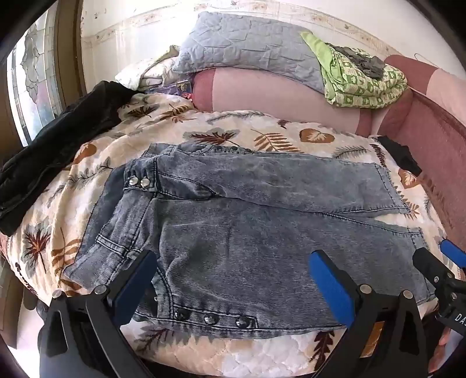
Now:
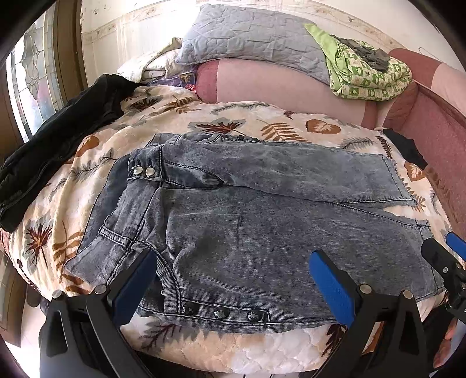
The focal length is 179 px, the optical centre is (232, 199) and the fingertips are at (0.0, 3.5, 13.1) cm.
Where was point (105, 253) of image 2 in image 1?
[102, 260]
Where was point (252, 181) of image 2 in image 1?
[243, 193]
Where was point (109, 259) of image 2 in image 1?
[105, 266]
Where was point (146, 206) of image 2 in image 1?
[141, 216]
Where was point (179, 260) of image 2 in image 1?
[171, 269]
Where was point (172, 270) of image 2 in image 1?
[165, 278]
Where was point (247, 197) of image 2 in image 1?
[238, 209]
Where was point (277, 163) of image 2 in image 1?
[268, 175]
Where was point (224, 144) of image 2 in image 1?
[217, 155]
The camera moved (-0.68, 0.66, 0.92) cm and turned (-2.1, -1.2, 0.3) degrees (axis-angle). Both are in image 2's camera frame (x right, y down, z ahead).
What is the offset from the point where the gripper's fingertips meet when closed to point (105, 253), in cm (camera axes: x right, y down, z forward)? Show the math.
In image 1: (102, 260)
Lens distortion: too large to triangulate
Depth by eye ≈ 16.7 cm
Right of the camera ≈ -15.0 cm
Down from the camera ≈ 6.3 cm
From the fingertips = (right, down, depth) − fingertips = (-15.0, 6.3, 16.7) − (0.0, 3.5, 13.1) = (-15.0, 2.8, 3.6) cm
Would the fingertips close on that exact spot? no
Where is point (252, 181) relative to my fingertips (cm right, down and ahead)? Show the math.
In image 1: (243, 193)
Lens distortion: small
Without the rotation = (243, 193) rotated by (2.1, 1.2, -0.3) degrees = (247, 186)
Disparity in x = 247 − 252 = -5 px, too small to triangulate
Depth by eye ≈ 24.9 cm
Right of the camera = (x − centre x) × depth / focal length = (252 − 232) × 24.9 / 179 = 2.8 cm
Down from the camera = (y − centre y) × depth / focal length = (181 − 199) × 24.9 / 179 = -2.5 cm
From the fingertips = (right, down, depth) − fingertips = (2.8, -2.5, 24.9) − (0.0, 3.5, 13.1) = (2.8, -6.0, 11.8) cm
Would the fingertips close on that exact spot? no
